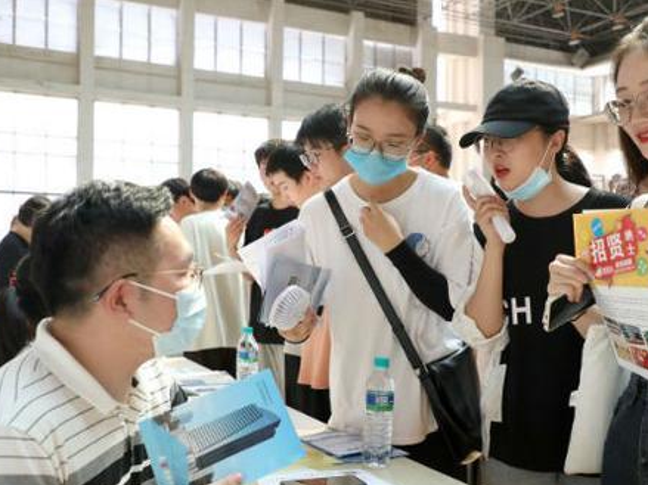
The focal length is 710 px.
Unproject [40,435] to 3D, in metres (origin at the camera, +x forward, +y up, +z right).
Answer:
(1.10, -0.29, -0.43)

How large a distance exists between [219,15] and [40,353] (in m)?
14.2

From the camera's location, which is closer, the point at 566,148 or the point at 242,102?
the point at 566,148

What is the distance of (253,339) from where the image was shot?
3.23 meters

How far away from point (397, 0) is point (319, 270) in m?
14.5

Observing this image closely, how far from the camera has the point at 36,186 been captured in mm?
13349

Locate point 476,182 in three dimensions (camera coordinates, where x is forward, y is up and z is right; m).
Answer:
(1.76, 0.15, 0.38)

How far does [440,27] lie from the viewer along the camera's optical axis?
53.6 ft

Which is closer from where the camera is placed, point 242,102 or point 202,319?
point 202,319

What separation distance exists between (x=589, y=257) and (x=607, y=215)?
10 cm

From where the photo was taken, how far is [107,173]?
45.5ft

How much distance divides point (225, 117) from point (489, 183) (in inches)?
521

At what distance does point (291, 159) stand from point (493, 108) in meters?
1.51

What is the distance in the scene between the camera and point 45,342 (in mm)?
1226

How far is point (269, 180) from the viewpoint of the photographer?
3.33 metres

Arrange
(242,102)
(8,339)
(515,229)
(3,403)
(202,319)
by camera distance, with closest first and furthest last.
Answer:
(3,403)
(202,319)
(515,229)
(8,339)
(242,102)

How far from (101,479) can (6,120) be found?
13.4m

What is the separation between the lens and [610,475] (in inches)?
52.8

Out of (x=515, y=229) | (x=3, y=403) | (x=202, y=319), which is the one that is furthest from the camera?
(x=515, y=229)

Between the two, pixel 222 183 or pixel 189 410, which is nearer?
pixel 189 410

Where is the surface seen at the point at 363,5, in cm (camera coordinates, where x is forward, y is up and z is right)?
(1550, 512, 87)

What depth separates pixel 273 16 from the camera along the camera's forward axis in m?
14.6

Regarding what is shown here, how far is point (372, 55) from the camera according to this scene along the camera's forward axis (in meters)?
15.9
